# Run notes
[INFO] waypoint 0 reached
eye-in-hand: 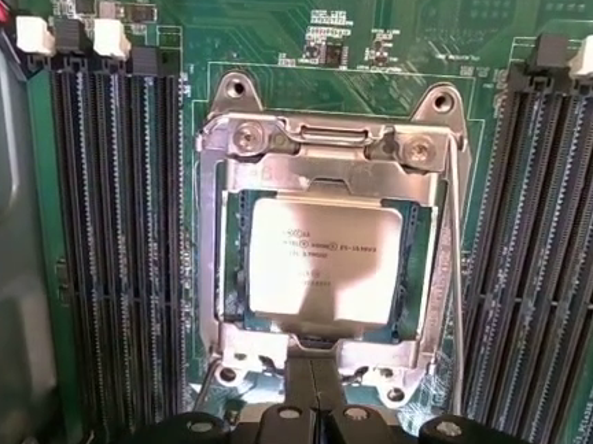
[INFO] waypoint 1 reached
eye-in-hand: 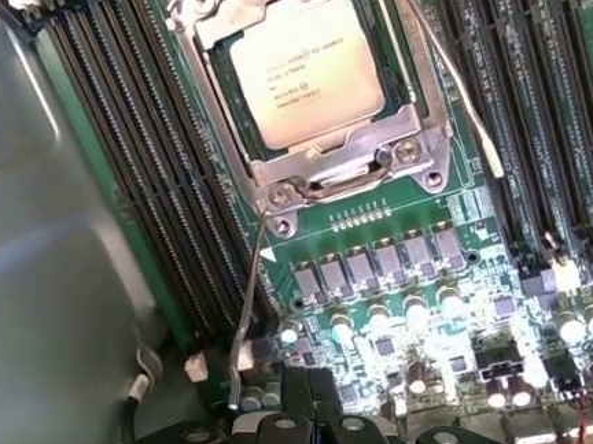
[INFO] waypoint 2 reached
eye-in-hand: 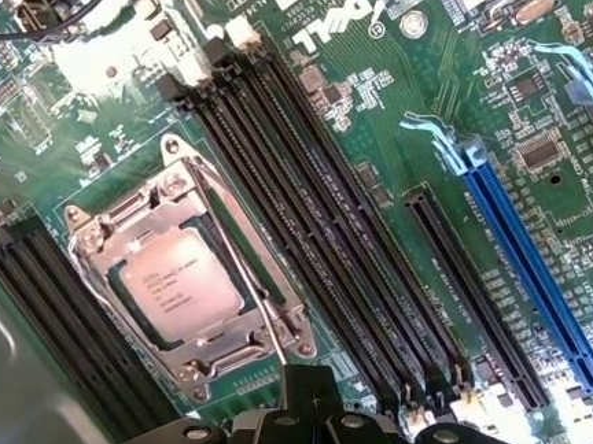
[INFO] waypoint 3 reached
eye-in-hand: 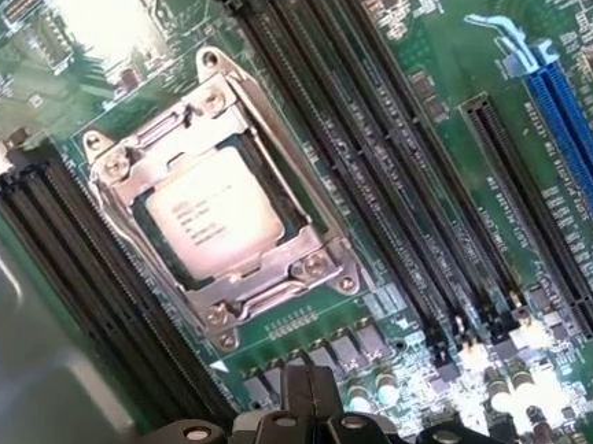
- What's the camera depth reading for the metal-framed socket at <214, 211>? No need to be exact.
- 196 mm
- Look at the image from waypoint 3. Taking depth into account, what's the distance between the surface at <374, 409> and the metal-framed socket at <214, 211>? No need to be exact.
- 102 mm
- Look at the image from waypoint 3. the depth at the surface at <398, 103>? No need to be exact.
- 178 mm
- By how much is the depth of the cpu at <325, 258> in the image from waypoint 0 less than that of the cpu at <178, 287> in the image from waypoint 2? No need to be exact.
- 53 mm
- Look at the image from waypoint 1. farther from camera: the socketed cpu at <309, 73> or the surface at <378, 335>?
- The surface at <378, 335>
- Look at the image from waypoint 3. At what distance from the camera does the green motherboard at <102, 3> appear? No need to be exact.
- 189 mm
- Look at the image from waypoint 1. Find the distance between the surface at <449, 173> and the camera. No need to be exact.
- 187 mm
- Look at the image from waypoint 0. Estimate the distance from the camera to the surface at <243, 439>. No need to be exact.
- 107 mm
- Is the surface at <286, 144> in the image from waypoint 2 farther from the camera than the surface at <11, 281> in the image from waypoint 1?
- Yes
